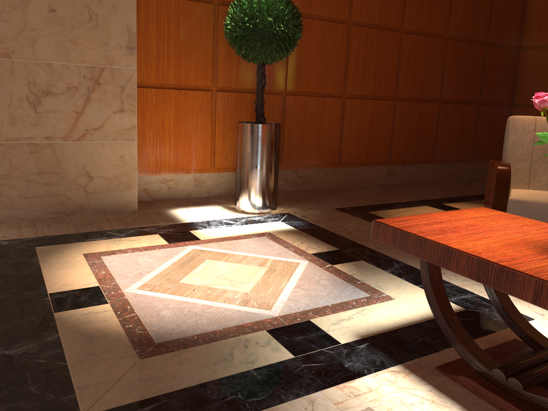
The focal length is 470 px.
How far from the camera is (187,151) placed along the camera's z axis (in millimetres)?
4564

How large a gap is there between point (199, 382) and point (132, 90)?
2.80m

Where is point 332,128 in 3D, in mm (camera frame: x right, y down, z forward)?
(666, -658, 5392)

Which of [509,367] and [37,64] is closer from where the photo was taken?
[509,367]

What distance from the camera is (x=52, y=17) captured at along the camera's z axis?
138 inches

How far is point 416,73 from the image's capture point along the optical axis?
5888 mm

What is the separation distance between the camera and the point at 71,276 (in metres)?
2.60

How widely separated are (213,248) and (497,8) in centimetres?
551

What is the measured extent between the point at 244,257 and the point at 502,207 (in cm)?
204

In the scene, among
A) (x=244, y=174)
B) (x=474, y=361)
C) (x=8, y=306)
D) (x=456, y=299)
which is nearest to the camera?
(x=474, y=361)

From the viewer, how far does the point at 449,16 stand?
6.03 m

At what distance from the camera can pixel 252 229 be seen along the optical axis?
3.68 metres

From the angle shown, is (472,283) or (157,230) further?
(157,230)

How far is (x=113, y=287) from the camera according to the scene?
249 centimetres

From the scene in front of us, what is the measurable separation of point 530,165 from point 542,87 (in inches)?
133

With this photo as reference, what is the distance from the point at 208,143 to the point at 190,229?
1288mm

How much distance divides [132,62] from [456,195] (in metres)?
3.85

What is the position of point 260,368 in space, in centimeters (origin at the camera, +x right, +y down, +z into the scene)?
(-5, 69, 180)

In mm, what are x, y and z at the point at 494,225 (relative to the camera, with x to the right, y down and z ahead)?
(923, 163, 1983)

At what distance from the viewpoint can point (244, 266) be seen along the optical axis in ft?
9.43

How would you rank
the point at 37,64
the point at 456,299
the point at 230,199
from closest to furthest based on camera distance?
the point at 456,299 < the point at 37,64 < the point at 230,199

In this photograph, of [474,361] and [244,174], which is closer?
[474,361]

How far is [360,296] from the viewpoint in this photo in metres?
2.52
